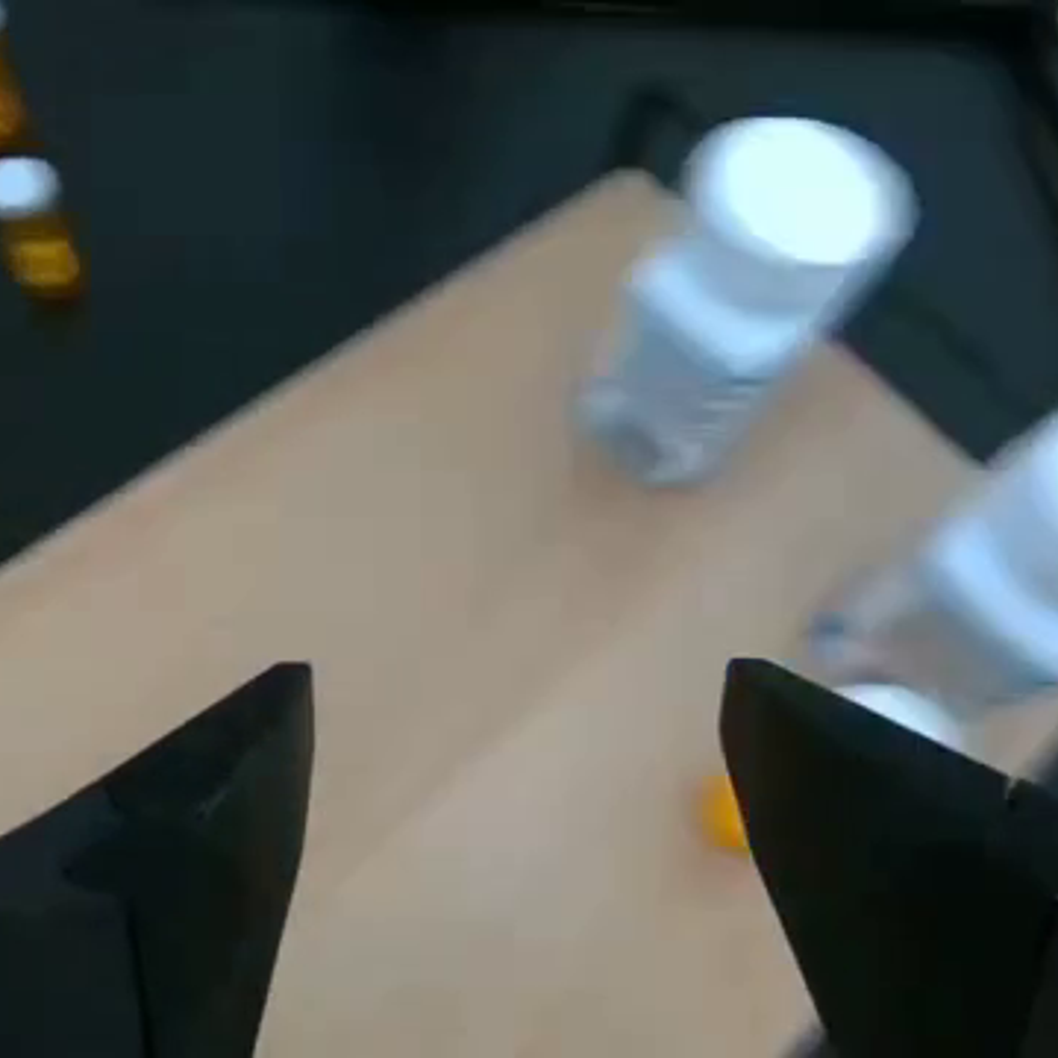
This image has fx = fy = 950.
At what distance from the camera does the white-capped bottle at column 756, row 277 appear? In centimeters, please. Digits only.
18.7

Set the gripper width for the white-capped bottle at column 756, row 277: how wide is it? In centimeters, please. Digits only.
3.7

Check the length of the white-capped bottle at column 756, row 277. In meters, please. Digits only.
0.090

